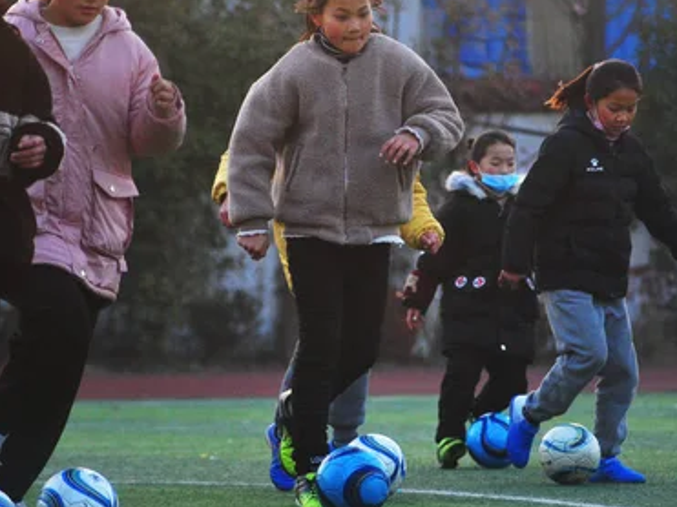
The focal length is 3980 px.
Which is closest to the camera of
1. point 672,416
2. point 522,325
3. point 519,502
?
point 519,502

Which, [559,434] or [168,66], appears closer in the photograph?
[559,434]

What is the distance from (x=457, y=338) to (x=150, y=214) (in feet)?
98.4

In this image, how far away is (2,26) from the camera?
43.7 ft

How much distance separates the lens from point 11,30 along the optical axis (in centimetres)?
1342

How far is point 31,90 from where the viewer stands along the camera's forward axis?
13307 mm

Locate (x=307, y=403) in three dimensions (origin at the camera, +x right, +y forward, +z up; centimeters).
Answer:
(-12, 1511, -57)

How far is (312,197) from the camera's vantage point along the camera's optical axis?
1513 cm

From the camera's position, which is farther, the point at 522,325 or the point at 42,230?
the point at 522,325

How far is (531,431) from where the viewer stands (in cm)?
1964

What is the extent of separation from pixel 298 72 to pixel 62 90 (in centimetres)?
142

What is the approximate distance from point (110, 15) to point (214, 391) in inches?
1215

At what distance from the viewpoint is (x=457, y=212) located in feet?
73.4

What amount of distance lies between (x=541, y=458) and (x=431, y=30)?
4380cm

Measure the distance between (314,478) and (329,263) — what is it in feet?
3.43

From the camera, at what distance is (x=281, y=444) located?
1736 centimetres

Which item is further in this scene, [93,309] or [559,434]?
[559,434]

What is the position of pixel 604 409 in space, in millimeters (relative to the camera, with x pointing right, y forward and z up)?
(1259, 18825, -738)

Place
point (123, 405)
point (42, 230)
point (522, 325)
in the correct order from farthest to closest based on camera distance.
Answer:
point (123, 405) → point (522, 325) → point (42, 230)

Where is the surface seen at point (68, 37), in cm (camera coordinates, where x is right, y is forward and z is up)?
(-97, 1432, 78)

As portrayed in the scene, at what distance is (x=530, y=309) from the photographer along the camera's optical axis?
72.2ft

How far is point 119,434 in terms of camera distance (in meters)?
28.8

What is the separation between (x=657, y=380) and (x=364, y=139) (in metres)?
34.3
